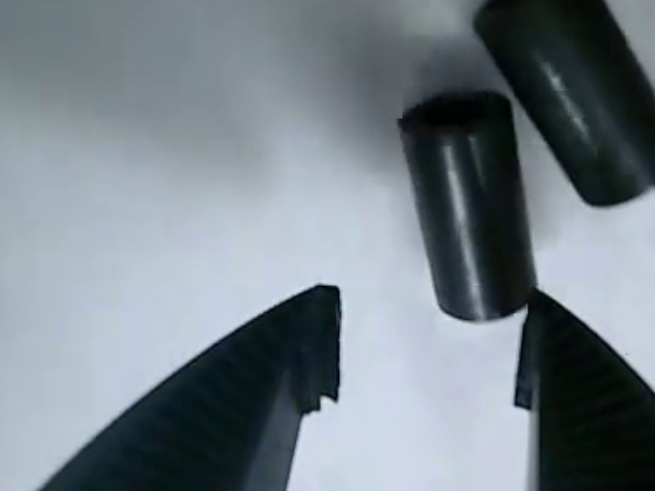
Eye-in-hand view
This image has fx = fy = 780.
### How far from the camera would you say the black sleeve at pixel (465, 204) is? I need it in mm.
120 mm

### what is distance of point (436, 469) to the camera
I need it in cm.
17.0 cm

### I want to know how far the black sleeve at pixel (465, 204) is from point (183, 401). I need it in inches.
2.0 in

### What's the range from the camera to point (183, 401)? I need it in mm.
107 mm

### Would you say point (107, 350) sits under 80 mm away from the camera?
nope

